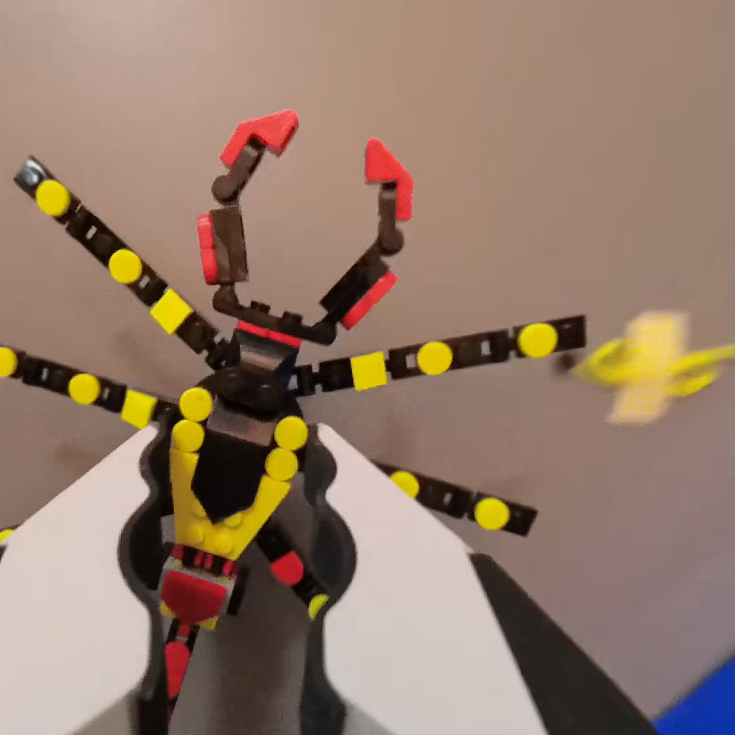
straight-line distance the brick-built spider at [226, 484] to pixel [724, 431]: 7.2in.
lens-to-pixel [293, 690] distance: 8.1in.
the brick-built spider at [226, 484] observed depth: 5.4in.
